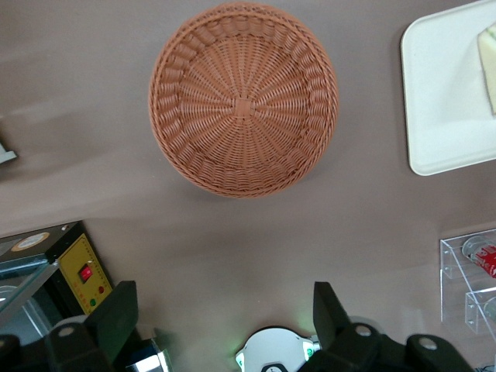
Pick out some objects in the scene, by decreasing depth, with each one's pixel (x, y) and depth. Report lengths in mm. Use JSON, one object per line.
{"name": "clear acrylic rack", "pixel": [466, 288], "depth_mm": 662}
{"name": "white rectangular tray", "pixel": [451, 125], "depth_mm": 530}
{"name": "round brown wicker basket", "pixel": [243, 97], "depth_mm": 497}
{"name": "black and yellow machine", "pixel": [49, 276], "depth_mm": 473}

